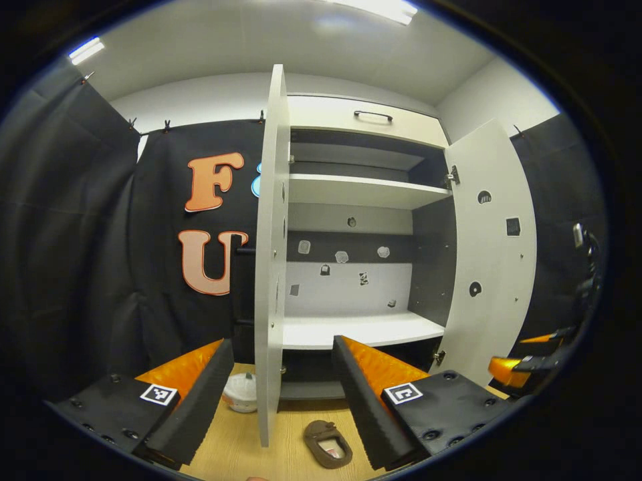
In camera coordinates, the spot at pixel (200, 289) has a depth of 32 inches.
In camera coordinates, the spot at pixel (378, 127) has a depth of 21 inches.
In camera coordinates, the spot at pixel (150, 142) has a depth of 30 inches.
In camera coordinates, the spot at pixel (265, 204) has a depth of 8 inches.
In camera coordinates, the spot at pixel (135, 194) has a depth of 27 inches.
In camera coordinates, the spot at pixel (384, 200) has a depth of 27 inches.
